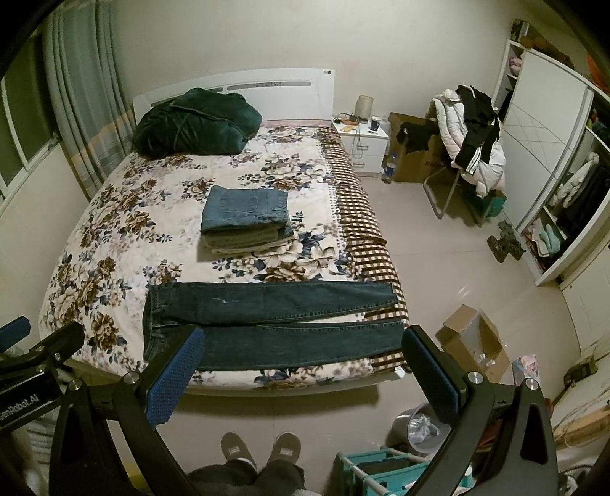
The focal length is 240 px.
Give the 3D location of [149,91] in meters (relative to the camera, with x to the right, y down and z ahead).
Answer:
(-1.377, -1.505, 1.344)

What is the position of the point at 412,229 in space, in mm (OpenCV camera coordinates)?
(867, -240, 1727)

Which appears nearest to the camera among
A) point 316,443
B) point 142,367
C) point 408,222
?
point 142,367

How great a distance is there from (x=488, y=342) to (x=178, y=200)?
1.913 meters

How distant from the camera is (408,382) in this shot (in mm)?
1038

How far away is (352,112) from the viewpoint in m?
1.840

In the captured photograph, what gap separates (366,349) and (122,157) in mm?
2292

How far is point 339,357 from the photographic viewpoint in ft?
2.220

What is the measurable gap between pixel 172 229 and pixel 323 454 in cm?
125.0

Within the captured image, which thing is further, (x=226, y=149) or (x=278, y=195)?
(x=226, y=149)

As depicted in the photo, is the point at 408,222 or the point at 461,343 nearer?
the point at 461,343

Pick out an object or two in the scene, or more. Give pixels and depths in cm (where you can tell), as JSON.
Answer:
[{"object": "nightstand", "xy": [359, 147], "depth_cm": 178.0}, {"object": "open cardboard box", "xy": [472, 343], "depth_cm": 104.1}, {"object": "wardrobe", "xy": [552, 159]}]

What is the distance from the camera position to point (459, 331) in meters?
0.999

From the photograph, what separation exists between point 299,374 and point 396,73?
2.348 m

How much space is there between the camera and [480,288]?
141.3 cm

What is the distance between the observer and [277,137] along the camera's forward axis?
150.7 centimetres

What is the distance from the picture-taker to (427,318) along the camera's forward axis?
1.283 metres

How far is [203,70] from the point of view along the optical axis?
1339mm
